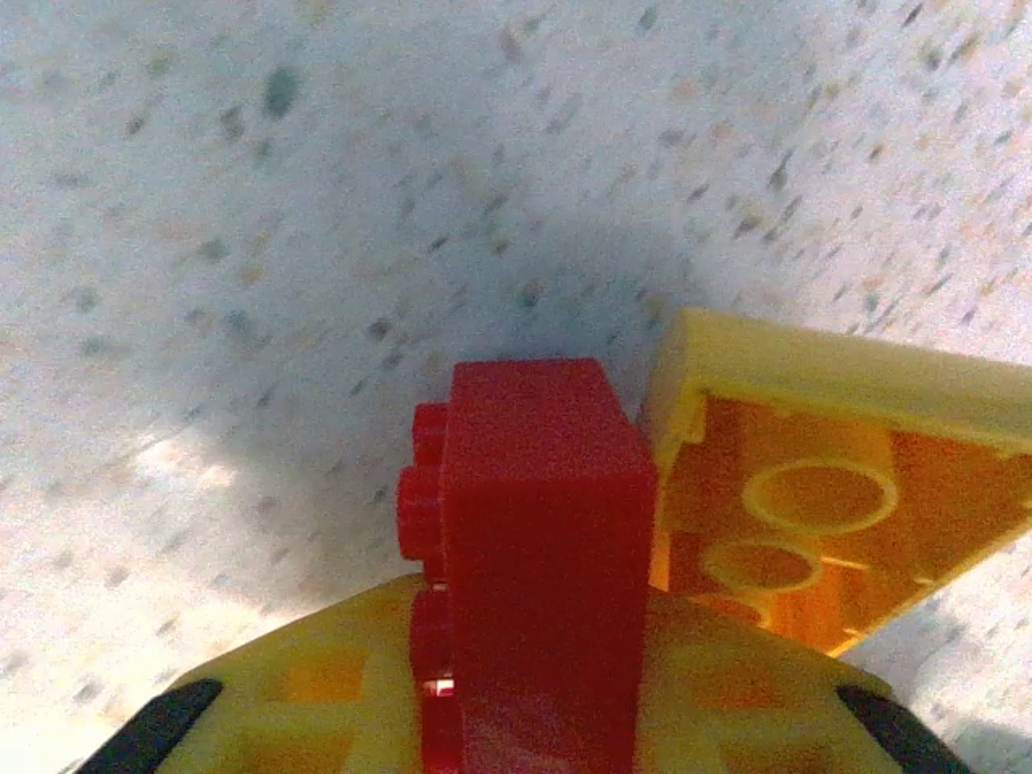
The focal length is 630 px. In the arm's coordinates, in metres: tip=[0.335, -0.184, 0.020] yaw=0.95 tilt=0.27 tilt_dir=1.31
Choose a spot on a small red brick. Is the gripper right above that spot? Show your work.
Small red brick: pixel (540, 550)
Where the gripper would land: (511, 579)
Offset right in the image ≈ -0.006 m, after correcting for the viewing angle (in raw pixels, the point is right of the landing spot)
Offset up in the image ≈ 0.035 m
Image right, in the arm's axes = (cos(yaw), sin(yaw)) = (cos(0.95), sin(0.95)) = (0.582, 0.813)
Image up, in the arm's axes = (-sin(yaw), cos(yaw)) = (-0.813, 0.582)
Move = offset right · image right + offset up · image up = -0.006 · (0.582, 0.813) + 0.035 · (-0.813, 0.582) = (-0.032, 0.015) m
Goal = tip + move = (0.335, -0.184) + (-0.032, 0.015) = (0.303, -0.169) m
Length of the move = √((-0.032)² + 0.015²) = 0.035 m
Lined up (within 0.02 m)? 0.035 ≥ 0.02, so no
